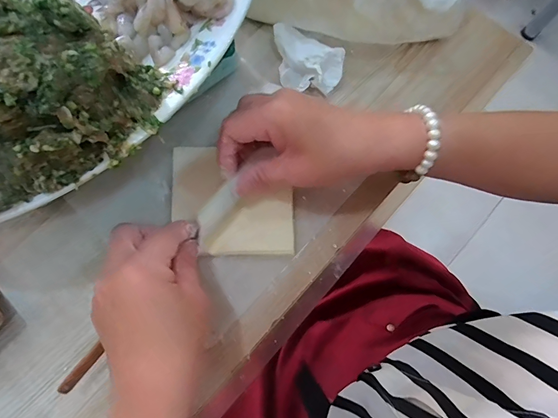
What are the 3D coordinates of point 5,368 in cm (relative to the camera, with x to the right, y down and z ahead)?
(-20.9, 12.2, 27.4)

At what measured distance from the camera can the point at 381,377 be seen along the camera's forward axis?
29.9cm

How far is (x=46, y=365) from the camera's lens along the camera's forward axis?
0.905ft

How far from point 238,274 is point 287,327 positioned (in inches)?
2.28

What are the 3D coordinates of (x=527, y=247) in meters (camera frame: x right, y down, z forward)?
(0.457, 0.071, 0.664)

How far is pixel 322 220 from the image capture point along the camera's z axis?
0.31 meters

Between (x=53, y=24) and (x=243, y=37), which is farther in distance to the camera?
(x=243, y=37)

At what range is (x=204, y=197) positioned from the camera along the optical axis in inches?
11.81

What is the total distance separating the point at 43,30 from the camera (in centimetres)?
17.6

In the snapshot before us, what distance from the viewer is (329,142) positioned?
0.821 ft

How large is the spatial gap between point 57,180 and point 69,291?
127mm

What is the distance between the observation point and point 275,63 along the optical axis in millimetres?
348

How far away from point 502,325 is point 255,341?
0.18 m

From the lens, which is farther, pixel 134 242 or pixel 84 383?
pixel 84 383

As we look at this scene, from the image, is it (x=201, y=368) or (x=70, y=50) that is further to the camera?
(x=201, y=368)

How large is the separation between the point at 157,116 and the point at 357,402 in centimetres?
27.4

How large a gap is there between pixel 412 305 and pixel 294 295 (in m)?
0.20

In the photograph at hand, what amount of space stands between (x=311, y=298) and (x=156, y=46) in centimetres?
21.9

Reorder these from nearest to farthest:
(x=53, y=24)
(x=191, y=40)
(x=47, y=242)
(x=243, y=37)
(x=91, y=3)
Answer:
(x=53, y=24) → (x=191, y=40) → (x=91, y=3) → (x=47, y=242) → (x=243, y=37)

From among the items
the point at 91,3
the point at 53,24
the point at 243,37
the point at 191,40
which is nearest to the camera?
the point at 53,24

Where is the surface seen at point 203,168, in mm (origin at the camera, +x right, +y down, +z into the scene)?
(-64, -34, 304)

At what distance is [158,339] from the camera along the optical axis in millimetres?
207

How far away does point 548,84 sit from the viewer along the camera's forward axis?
145.7 cm
